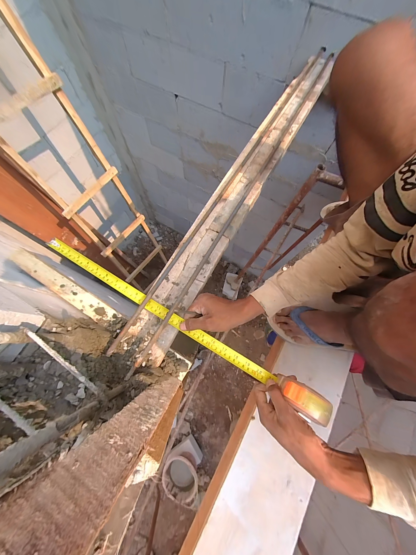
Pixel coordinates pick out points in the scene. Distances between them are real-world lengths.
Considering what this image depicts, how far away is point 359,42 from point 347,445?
178.3 cm

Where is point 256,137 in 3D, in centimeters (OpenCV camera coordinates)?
(13.4, -39.1, 52.0)

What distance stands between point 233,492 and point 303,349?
346 millimetres

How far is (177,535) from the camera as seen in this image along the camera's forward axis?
1.454 metres

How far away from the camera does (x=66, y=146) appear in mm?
1346

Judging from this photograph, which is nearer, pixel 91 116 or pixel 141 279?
pixel 91 116

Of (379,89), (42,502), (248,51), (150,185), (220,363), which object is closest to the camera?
(42,502)

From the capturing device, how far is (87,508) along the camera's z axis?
88 mm

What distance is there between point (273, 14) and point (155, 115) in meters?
0.891

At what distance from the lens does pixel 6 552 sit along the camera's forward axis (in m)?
0.063

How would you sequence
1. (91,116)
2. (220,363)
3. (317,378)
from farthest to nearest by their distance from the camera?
1. (220,363)
2. (91,116)
3. (317,378)

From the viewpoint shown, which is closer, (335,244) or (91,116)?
(335,244)

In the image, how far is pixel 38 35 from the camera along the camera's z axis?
0.994 meters

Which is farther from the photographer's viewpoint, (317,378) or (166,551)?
(166,551)

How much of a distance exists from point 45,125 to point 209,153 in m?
1.075

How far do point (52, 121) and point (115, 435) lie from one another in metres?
1.793

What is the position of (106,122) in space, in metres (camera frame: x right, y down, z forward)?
(-0.783, -1.195, 1.441)

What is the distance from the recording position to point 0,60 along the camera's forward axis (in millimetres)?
945

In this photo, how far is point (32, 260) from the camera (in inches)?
17.48

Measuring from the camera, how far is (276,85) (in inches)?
30.68

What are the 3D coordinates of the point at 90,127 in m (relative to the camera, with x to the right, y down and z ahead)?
(-0.857, -1.094, 1.363)

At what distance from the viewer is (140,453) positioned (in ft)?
0.465

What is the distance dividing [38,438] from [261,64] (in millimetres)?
1212
